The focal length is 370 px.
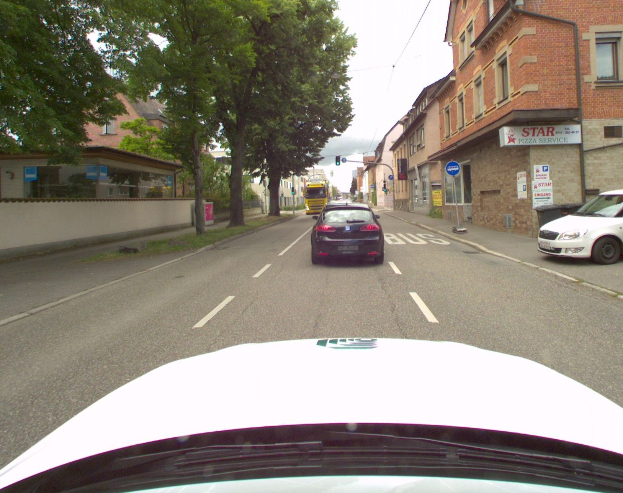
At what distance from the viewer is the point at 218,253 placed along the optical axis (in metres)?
12.4

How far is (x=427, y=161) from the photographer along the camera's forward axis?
82.9 feet

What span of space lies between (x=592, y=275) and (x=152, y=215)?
1887 centimetres

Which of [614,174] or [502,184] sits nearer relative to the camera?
[614,174]

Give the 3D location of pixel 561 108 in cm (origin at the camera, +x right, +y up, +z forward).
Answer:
(764, 412, 1028)

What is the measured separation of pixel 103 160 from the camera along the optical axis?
1927cm

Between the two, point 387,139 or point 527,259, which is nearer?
point 527,259

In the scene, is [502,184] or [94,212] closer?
[502,184]

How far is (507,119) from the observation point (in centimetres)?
1093

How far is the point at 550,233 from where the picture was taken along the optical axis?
25.7 feet

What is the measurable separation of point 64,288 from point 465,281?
764 centimetres

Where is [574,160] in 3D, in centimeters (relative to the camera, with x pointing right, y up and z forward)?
(852, 274, 1111)

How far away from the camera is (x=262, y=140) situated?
84.4 ft

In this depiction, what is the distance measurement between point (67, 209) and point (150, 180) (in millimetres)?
13678

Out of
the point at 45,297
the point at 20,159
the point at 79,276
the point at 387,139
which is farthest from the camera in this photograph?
the point at 387,139

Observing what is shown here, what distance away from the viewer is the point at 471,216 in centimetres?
1790

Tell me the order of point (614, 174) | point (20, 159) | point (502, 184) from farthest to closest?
point (20, 159), point (502, 184), point (614, 174)

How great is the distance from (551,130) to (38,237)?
16.8 m

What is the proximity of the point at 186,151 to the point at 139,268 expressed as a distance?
25.0 ft

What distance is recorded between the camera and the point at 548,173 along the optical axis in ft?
36.9

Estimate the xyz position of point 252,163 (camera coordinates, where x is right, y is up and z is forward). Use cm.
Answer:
(-478, 677, 3042)

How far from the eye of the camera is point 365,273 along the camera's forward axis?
7783 mm

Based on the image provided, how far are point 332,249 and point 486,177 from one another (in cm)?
1009
